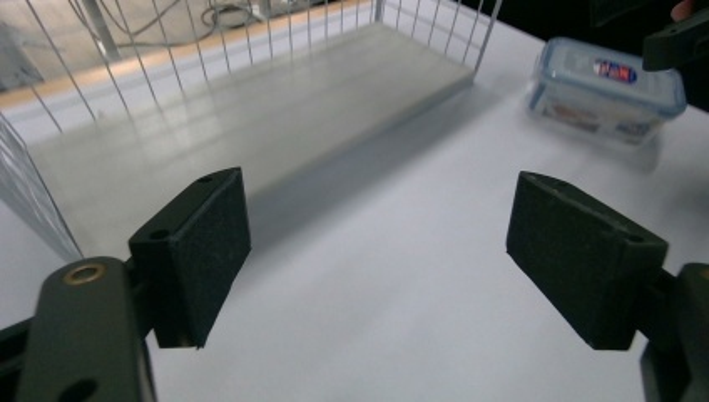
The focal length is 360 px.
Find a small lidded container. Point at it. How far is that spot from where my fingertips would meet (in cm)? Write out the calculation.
Where the fingertips would meet: at (387, 221), depth ~ 11.2 cm
Small lidded container: at (604, 91), depth ~ 32.0 cm
Forward = object depth - fingertip depth = 32.0 - 11.2 = 20.8 cm
Right of the fingertips ~ 21.3 cm
Down from the fingertips ~ -10.4 cm
Total distance = sqrt(forward**2 + right**2 + down**2) = sqrt(20.8**2 + 21.3**2 + (-10.4)**2) = 31.5 cm
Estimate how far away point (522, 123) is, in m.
0.366
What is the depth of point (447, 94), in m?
0.379
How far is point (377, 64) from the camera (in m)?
0.391
